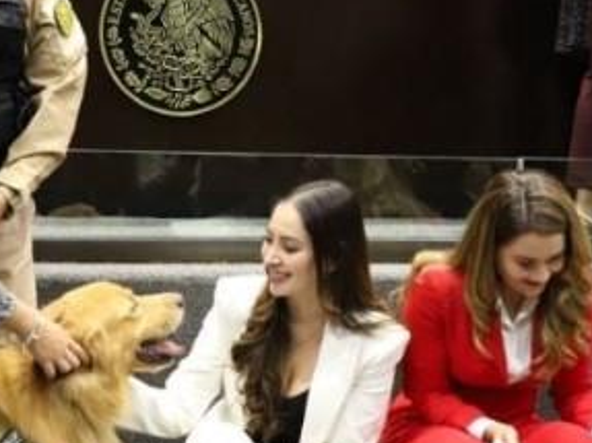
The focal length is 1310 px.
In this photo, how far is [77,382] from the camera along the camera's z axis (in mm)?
2660

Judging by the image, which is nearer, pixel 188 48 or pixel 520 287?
pixel 520 287

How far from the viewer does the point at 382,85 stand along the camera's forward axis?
477 centimetres

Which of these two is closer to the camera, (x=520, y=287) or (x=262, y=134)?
(x=520, y=287)

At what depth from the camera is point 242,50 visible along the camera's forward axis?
4502 millimetres

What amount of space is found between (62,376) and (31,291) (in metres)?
0.53

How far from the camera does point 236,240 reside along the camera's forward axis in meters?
3.61

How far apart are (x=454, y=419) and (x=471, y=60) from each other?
2.04 m

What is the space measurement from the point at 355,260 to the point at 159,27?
1.59 m

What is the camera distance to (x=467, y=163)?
372cm

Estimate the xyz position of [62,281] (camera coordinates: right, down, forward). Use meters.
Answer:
(-0.61, 0.16, 3.41)

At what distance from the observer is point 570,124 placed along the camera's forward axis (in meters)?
5.07

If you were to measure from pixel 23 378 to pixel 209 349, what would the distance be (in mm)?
625

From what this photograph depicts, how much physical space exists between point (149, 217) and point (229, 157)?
0.28m

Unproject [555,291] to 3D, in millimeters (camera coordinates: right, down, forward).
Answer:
(626, 169, 3182)

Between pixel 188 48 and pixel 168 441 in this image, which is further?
pixel 188 48

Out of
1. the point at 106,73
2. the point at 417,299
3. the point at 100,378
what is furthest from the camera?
the point at 106,73

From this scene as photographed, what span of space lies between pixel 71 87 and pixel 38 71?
0.09 m

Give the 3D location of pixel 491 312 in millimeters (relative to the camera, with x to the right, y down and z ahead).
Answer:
(470, 218, 3167)

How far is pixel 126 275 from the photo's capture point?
346cm

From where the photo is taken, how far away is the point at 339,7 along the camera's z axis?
4.66 m

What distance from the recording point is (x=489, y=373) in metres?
3.21

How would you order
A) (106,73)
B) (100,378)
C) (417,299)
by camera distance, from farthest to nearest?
(106,73), (417,299), (100,378)
